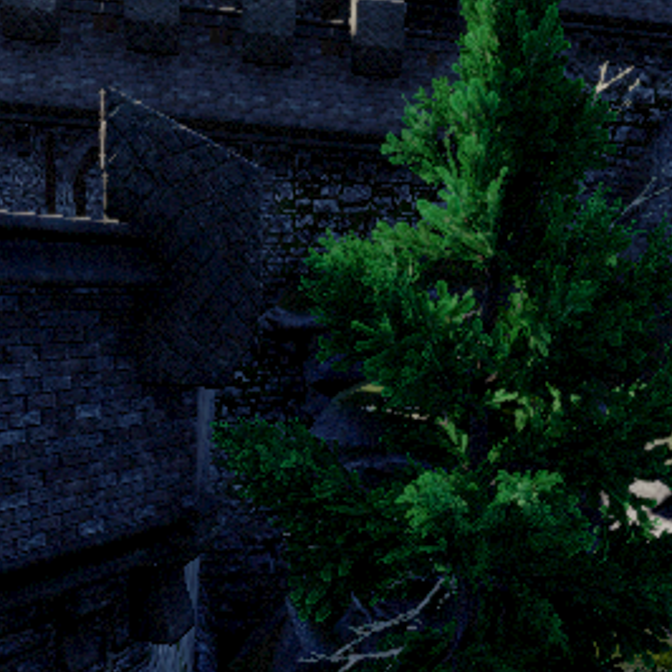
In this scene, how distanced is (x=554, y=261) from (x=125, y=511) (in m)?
4.07

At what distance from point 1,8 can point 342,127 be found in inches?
356

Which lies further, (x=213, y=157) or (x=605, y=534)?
(x=605, y=534)

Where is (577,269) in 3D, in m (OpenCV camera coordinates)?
(1.86, -0.47, 6.27)

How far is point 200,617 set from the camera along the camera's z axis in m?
22.4

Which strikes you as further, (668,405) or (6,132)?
(6,132)

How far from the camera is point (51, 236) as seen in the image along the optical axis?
240 inches

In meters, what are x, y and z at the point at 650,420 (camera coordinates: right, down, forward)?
(2.52, 0.70, 6.32)

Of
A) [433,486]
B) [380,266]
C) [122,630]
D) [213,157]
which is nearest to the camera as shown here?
[433,486]

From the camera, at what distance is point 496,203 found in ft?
20.9

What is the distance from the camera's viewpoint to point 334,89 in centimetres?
2407

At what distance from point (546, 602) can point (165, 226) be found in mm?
4332

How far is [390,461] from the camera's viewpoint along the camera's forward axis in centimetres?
1470

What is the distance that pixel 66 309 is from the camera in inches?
249

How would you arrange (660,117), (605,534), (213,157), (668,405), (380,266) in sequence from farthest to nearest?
(660,117), (605,534), (213,157), (668,405), (380,266)

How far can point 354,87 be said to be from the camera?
24138 mm

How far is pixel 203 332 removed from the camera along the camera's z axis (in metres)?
6.89

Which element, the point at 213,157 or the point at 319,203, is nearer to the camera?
the point at 213,157

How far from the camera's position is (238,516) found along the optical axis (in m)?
25.3

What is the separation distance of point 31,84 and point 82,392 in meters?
19.0

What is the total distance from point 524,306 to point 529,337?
5.69ft

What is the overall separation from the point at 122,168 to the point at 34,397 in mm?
1934

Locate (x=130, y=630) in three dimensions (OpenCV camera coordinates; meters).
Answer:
(-2.00, 2.89, 7.63)
